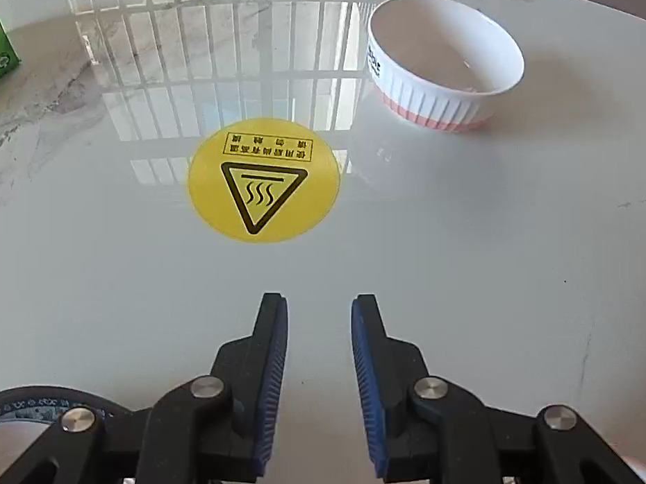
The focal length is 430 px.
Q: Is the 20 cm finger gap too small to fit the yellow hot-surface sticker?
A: No.
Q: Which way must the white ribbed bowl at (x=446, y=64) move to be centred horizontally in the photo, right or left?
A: Left.
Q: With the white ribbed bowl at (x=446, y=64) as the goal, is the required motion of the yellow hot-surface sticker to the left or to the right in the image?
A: Right.
